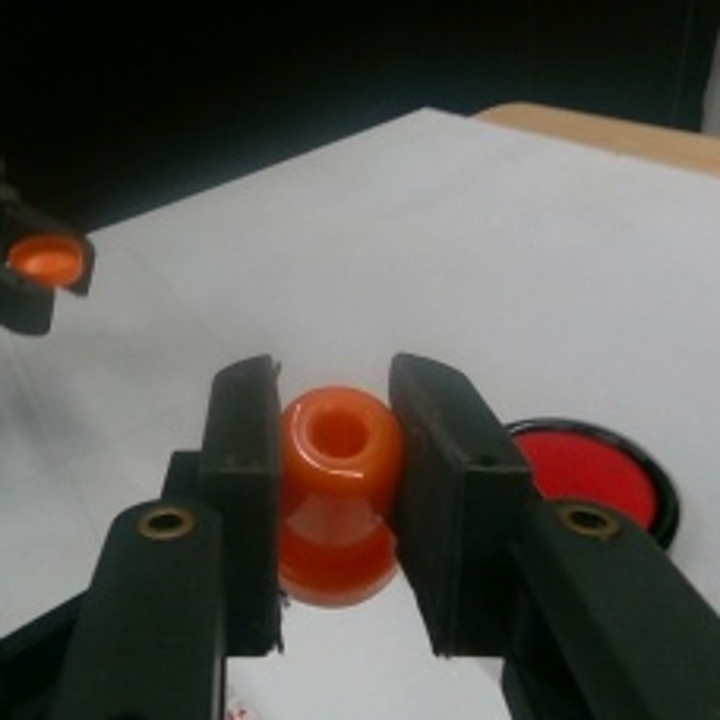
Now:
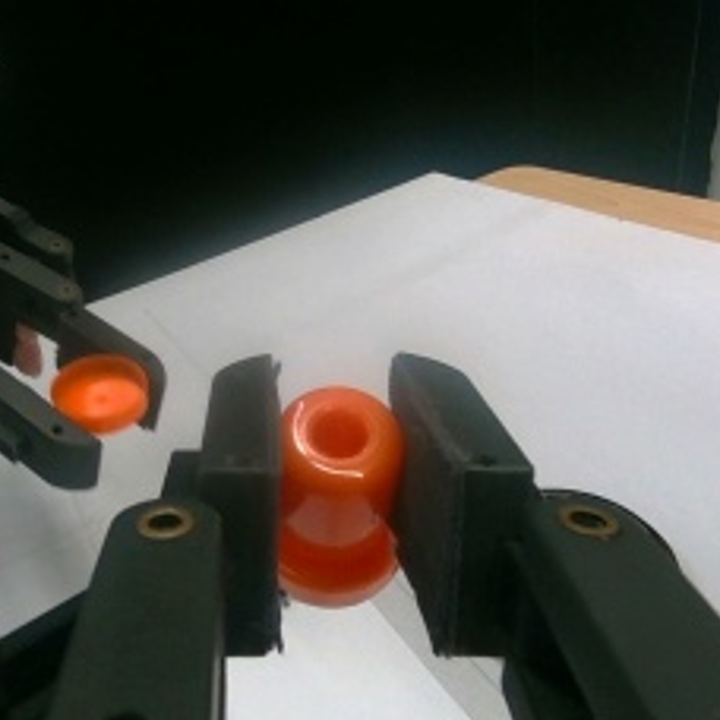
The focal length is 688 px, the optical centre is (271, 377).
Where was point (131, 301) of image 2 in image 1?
[112, 238]
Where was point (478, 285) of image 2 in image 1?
[472, 221]
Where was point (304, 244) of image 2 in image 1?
[292, 180]
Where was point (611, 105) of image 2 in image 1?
[605, 45]
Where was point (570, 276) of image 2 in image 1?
[566, 211]
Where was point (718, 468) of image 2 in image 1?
[718, 401]
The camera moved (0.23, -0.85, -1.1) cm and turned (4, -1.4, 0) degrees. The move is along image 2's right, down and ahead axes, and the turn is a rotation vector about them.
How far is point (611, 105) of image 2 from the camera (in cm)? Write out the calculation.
Match in image 1: (605, 45)
Lens distortion: small
Without the rotation = (605, 45) rotated by (-4, 1.4, 0) degrees = (615, 99)
Disparity in y = 99 - 105 = -6 px, too small to triangulate
Depth ≈ 110.3 cm
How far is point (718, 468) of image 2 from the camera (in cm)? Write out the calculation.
Match in image 1: (718, 401)
Lens distortion: small
Without the rotation = (718, 401) rotated by (-4, 1.4, 0) degrees = (745, 450)
Disparity in x = 745 - 718 = 27 px
Pixels from centre = 745 - 271 = 474 px
Depth = (focal length · move right - pixels from centre · move ahead) / disparity = (688 · 0.23 - 474 · (-1.1)) / 27 = (158.24 - (-521.4)) / 27 = 679.64 / 27 = 25.2 cm
